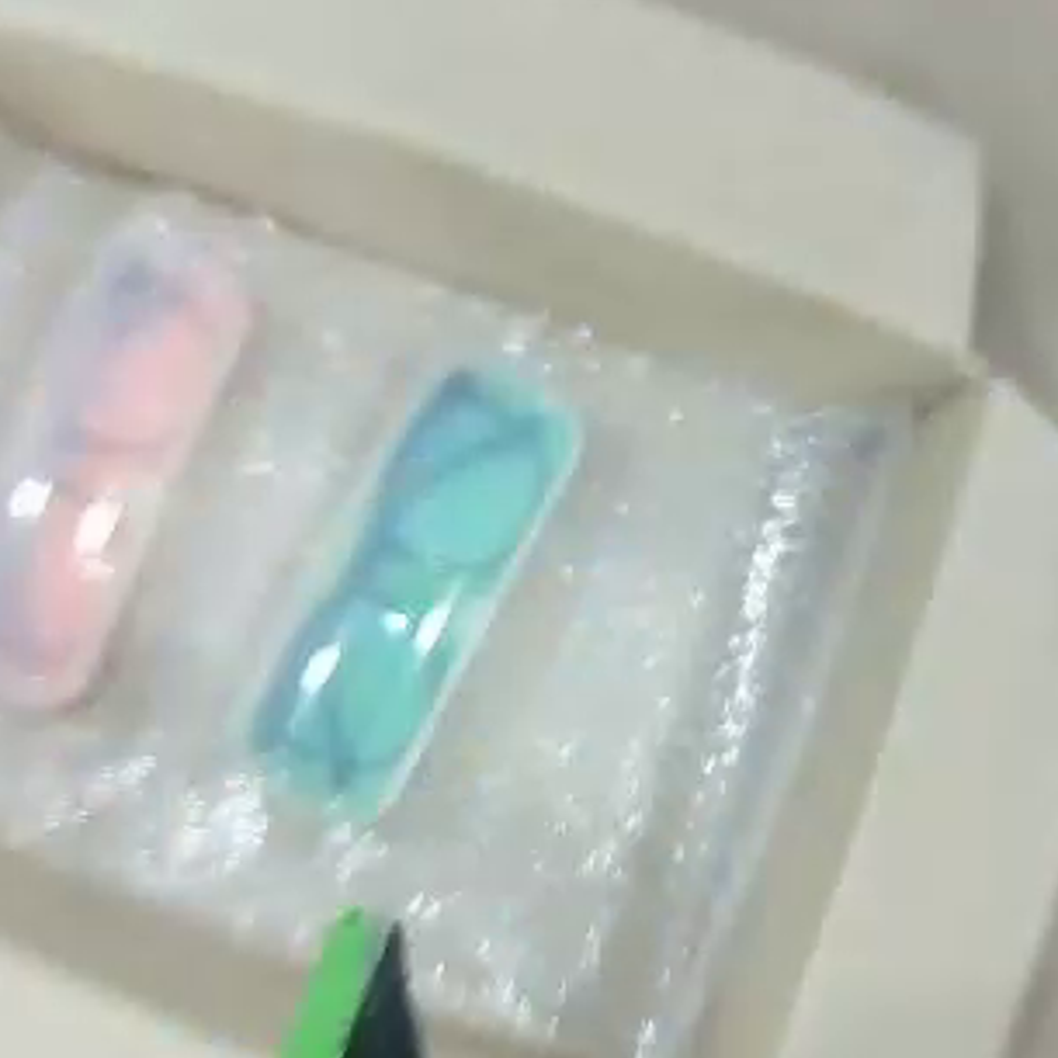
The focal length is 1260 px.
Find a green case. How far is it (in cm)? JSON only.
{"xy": [407, 584], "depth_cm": 40.0}
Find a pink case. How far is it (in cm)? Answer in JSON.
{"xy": [91, 476], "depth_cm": 40.9}
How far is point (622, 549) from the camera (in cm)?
43.7
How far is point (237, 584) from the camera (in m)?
0.41
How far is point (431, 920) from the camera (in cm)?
41.3
